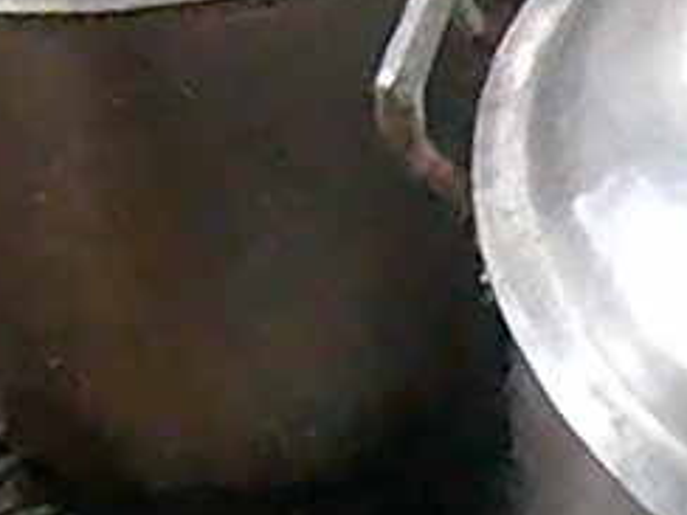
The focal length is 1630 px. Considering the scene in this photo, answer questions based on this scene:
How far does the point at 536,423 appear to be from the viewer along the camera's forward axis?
3.693 feet

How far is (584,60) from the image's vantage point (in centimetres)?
70.1

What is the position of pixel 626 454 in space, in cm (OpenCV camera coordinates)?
(10.3, 7.1, 58.7)

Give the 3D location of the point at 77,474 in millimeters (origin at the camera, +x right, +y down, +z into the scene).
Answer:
(-195, 159, 1238)

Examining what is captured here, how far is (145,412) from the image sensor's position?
1230 millimetres

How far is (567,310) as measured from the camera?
0.639 m

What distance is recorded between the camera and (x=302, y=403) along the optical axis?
123.8 centimetres

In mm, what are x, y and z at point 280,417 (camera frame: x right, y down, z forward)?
(-46, 120, 1238)

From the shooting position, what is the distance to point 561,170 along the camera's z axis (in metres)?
0.674

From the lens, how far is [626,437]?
59.2 centimetres

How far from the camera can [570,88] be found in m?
0.699

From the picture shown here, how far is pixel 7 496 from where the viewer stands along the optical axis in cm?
124.0
